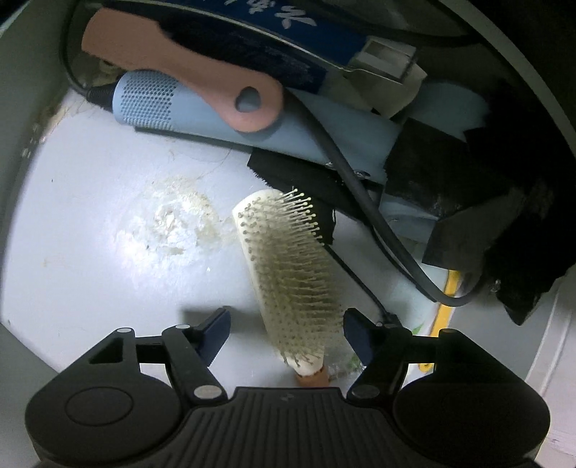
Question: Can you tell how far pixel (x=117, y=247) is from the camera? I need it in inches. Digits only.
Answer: 6.2

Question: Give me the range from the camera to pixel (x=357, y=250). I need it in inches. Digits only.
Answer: 6.7

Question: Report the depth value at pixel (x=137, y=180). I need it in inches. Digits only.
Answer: 6.1

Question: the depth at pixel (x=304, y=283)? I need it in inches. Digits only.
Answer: 6.4

